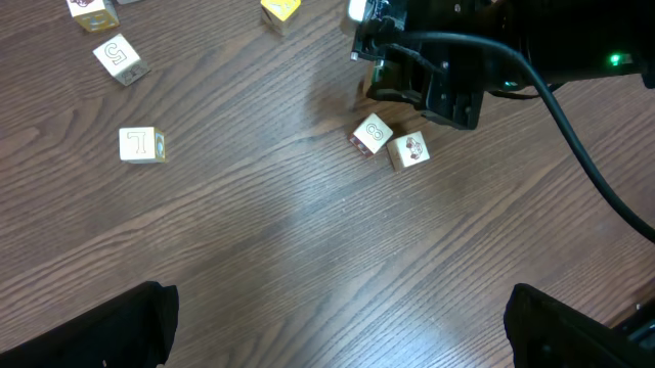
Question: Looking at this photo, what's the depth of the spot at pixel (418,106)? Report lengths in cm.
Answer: about 24.5 cm

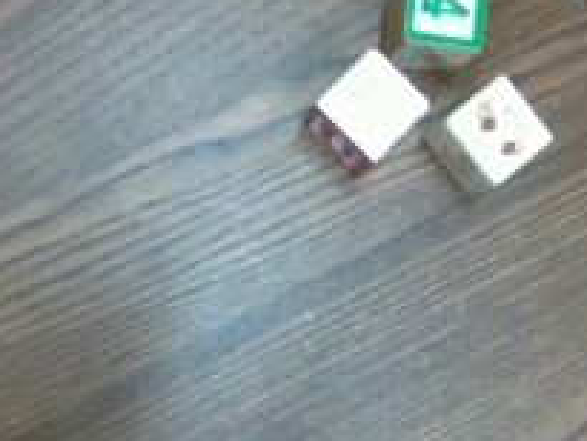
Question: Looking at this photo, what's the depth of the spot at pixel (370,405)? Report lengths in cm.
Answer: about 35.3 cm

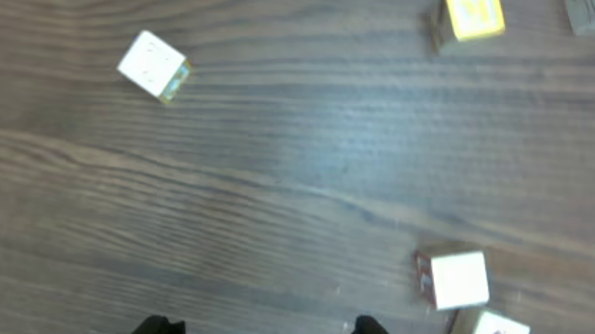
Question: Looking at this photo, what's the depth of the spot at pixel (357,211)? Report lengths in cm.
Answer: about 30.6 cm

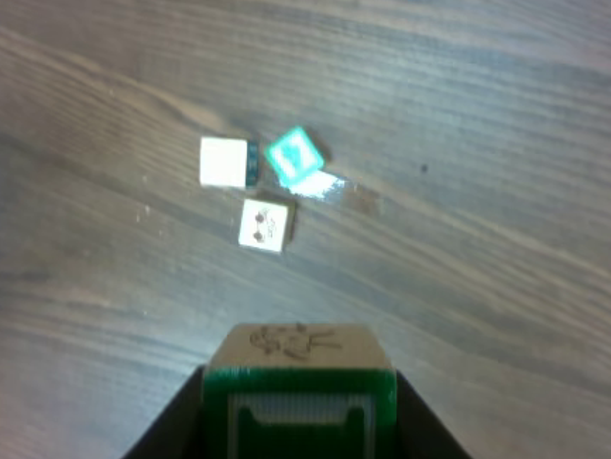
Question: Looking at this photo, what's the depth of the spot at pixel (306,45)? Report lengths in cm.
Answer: about 30.5 cm

